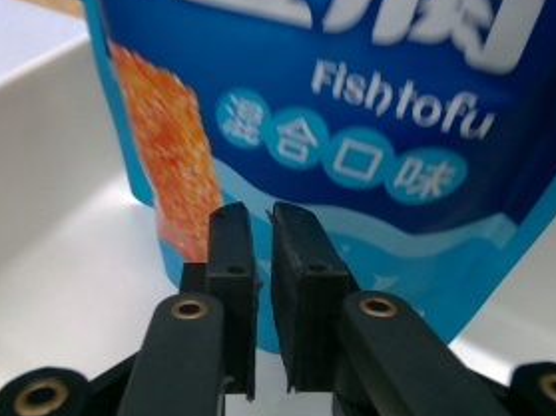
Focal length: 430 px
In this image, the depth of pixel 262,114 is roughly 4 inches.
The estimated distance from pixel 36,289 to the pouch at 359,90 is 7 inches.
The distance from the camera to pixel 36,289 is 7 inches.
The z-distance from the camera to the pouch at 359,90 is 4 inches.
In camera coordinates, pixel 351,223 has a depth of 4 inches.
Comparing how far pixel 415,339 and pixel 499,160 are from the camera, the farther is pixel 499,160.
